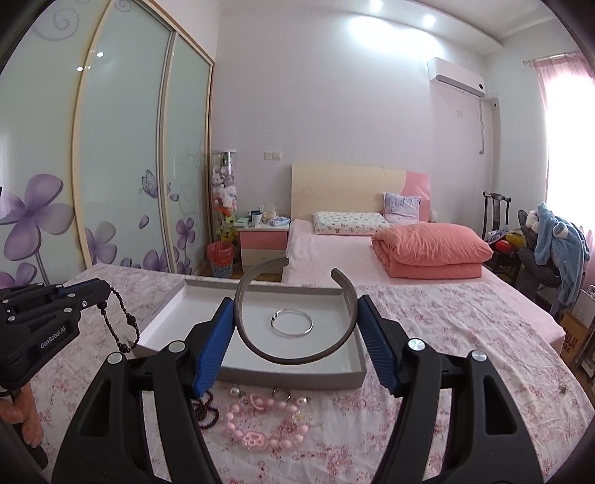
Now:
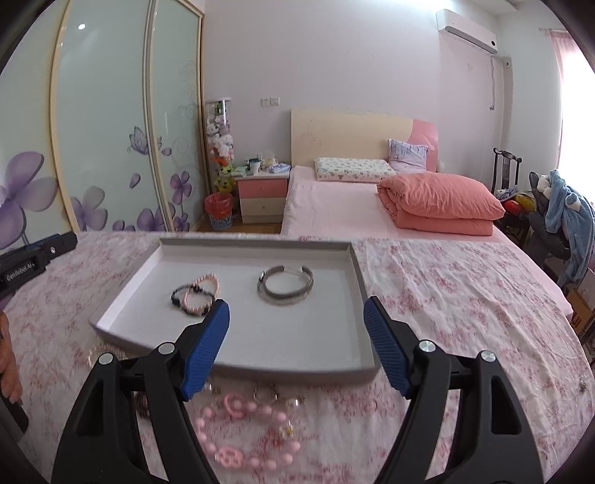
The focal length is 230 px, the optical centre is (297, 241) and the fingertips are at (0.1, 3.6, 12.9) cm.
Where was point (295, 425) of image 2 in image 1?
[303, 416]
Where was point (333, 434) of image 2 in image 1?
[333, 423]
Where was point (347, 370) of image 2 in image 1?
[342, 373]
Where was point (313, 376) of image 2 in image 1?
[315, 378]
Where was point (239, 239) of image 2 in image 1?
[251, 284]
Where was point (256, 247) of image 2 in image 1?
[264, 291]
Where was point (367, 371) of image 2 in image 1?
[358, 373]
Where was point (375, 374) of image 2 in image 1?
[363, 381]
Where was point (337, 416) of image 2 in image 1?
[335, 411]
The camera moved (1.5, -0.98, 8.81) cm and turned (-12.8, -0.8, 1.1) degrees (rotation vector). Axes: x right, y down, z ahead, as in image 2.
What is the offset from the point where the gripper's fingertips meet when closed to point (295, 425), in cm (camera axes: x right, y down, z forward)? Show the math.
Same point in image 1: (303, 416)
Lens distortion: large, but it has little effect on this depth
Without the rotation = (303, 416) rotated by (12.8, 0.8, -1.1) degrees = (308, 346)
Disparity in y = 346 - 425 = -79 px
Pixels from centre = 346 - 241 = 105 px
Depth = (focal length * move down - pixels from centre * move ahead) / disparity = (230 * (-0.98) - 105 * 8.81) / (-79) = (-225.4 - 925.05) / (-79) = -1150.45 / (-79) = 14.6 cm
Right of the camera ~ -0.1 cm
Down from the camera ~ 15.3 cm
Offset = (right, down, depth) - fingertips = (-0.1, 15.3, 14.6) - (0.1, 3.6, 12.9) = (-0.2, 11.7, 1.7) cm
Between the fingers? no
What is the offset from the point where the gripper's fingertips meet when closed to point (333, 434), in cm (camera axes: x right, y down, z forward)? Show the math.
Same point in image 1: (333, 423)
Lens distortion: large, but it has little effect on this depth
Without the rotation = (333, 423) rotated by (12.8, 0.8, -1.1) degrees = (334, 351)
Disparity in y = 351 - 434 = -83 px
Pixels from centre = 351 - 241 = 110 px
Depth = (focal length * move down - pixels from centre * move ahead) / disparity = (230 * (-0.98) - 110 * 8.81) / (-83) = (-225.4 - 969.1) / (-83) = -1194.5 / (-83) = 14.4 cm
Right of the camera ~ 3.1 cm
Down from the camera ~ 16.6 cm
Offset = (right, down, depth) - fingertips = (3.1, 16.6, 14.4) - (0.1, 3.6, 12.9) = (3.0, 13.0, 1.5) cm
Between the fingers? no
